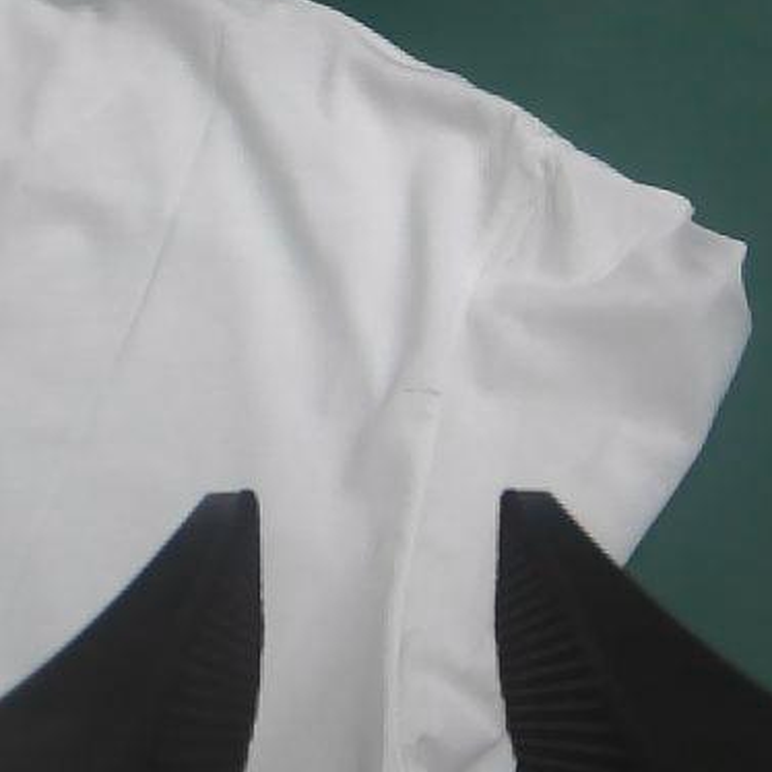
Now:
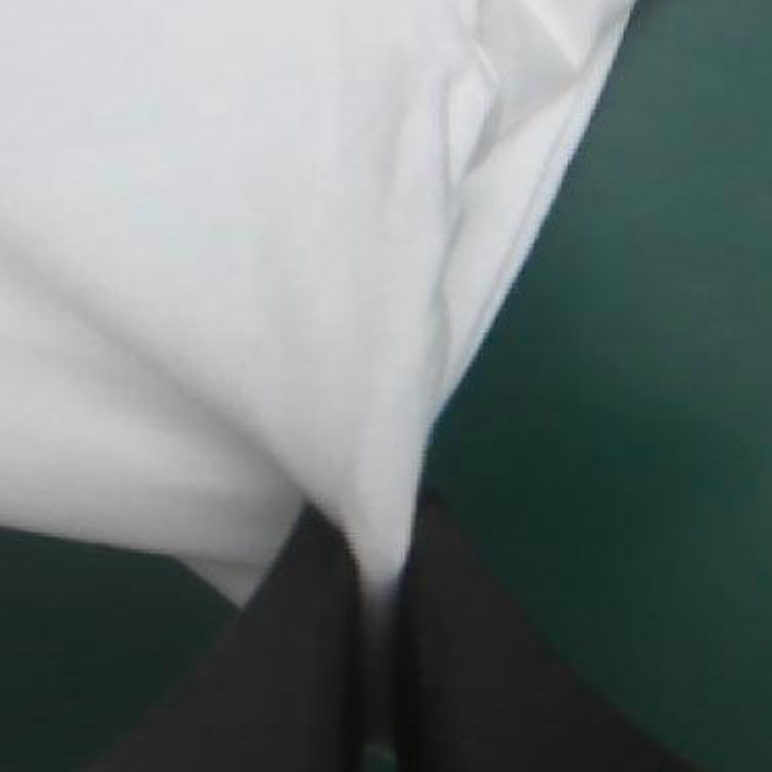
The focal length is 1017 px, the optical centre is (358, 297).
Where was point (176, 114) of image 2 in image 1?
out of view
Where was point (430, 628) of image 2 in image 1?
on the gripper
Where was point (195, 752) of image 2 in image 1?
on the gripper
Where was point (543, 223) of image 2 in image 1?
out of view
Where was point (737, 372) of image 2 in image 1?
out of view
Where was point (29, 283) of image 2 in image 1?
out of view
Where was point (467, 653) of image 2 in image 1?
on the gripper
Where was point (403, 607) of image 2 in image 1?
on the gripper
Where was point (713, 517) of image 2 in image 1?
out of view
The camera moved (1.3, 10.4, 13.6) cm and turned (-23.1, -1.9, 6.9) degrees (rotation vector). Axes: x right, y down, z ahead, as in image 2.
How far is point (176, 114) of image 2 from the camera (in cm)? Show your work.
In image 1: out of view, so can't triangulate
Depth ≈ 18.7 cm
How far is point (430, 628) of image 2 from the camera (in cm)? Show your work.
In image 1: it moves with the camera, so can't triangulate
Depth ≈ 8.7 cm
